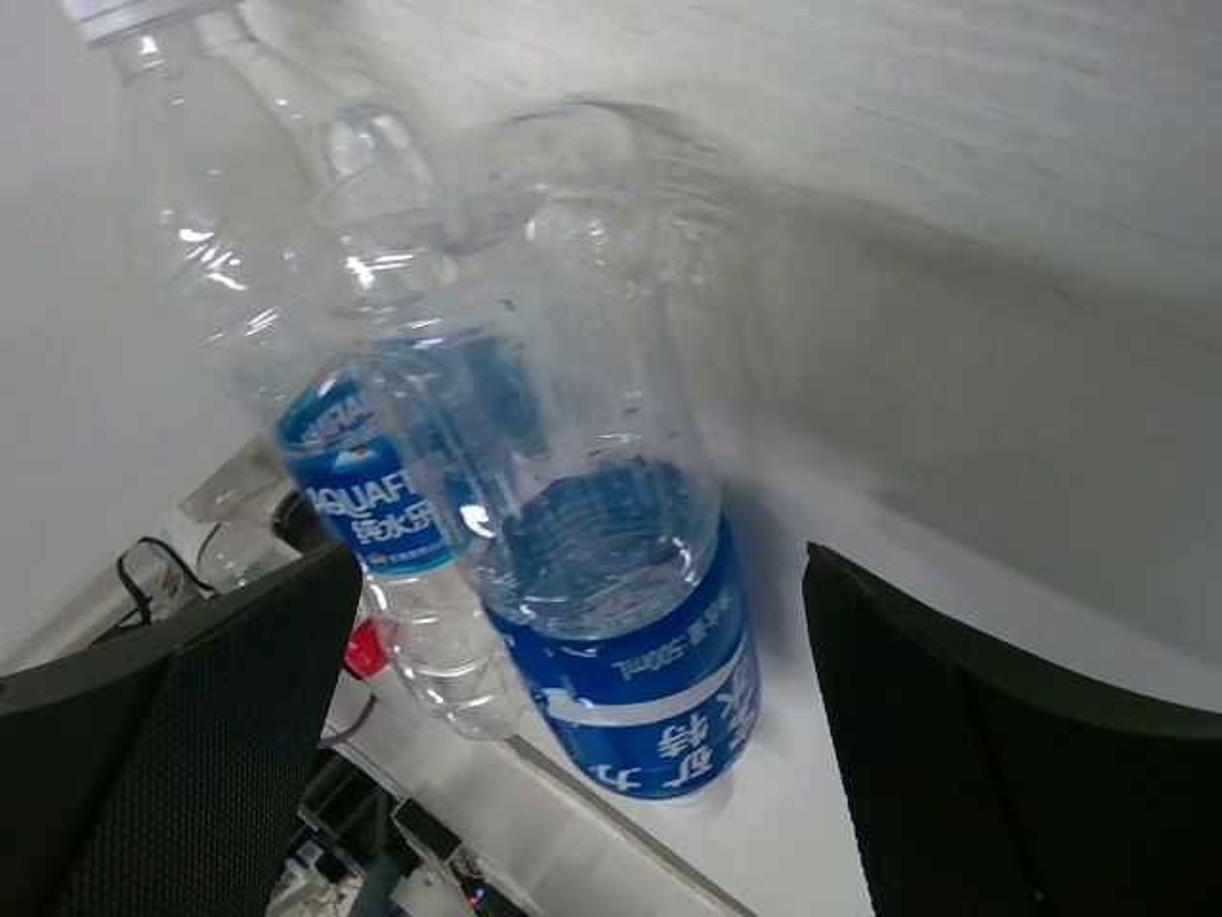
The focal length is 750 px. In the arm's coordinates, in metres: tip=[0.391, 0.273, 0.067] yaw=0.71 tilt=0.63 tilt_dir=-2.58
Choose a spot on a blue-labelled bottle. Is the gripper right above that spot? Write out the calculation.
Blue-labelled bottle: pixel (592, 612)
Going straight down, the gripper lands at: (614, 517)
Offset right in the image ≈ 0.005 m (measured in the arm's xy plane; from this camera angle, the point appears left of the landing spot)
Offset up in the image ≈ -0.016 m
Image right, in the arm's axes = (cos(yaw), sin(yaw)) = (cos(0.71), sin(0.71)) = (0.758, 0.652)
Image up, in the arm's axes = (-sin(yaw), cos(yaw)) = (-0.652, 0.758)
Move = offset right · image right + offset up · image up = 0.005 · (0.758, 0.652) + (-0.016) · (-0.652, 0.758) = (0.014, -0.009) m
New position = tip + move = (0.391, 0.273) + (0.014, -0.009) = (0.405, 0.264) m
Distance to move = √(0.014² + (-0.009)²) = 0.017 m
Lined up (within 0.02 m)? 0.017 < 0.02, so yes
